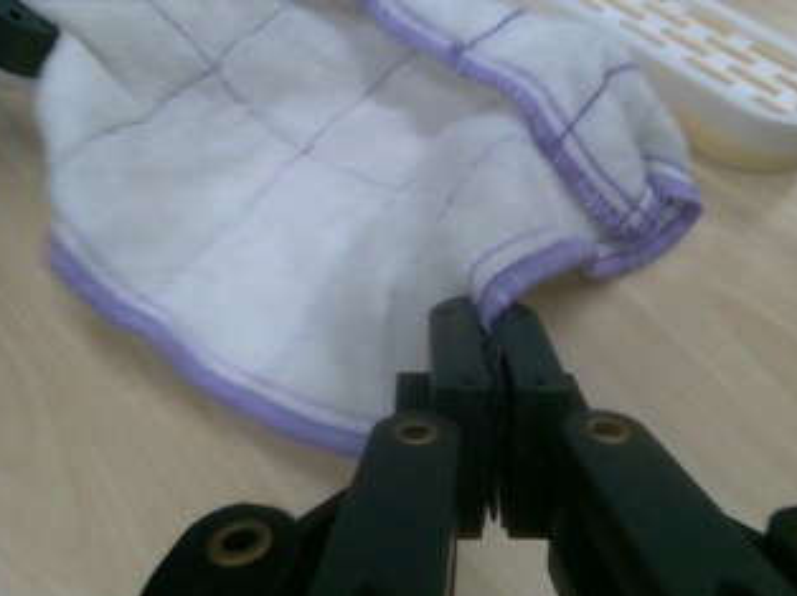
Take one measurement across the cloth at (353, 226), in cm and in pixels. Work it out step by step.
Actual size ≈ 19.4 cm
Opposite edges: (54, 226), (689, 226)
Size in the image = 689 - 54 = 635 px
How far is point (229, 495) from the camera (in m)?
0.154
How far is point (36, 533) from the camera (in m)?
0.148
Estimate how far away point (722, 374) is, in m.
0.175
